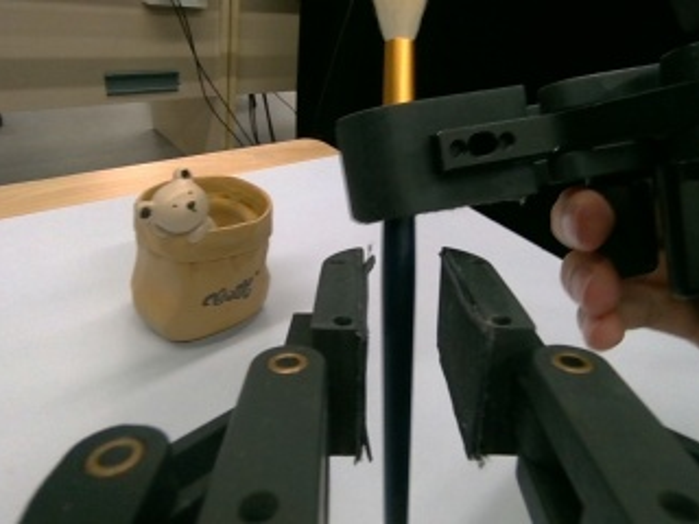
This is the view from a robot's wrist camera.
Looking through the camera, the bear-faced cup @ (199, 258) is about 26 centimetres away.
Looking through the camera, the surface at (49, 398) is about 24 centimetres away.
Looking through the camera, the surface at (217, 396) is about 26 centimetres away.
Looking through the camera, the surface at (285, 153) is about 59 centimetres away.
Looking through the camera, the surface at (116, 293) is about 31 centimetres away.
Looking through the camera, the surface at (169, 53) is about 138 centimetres away.
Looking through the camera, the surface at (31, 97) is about 123 centimetres away.
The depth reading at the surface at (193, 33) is 139 centimetres.
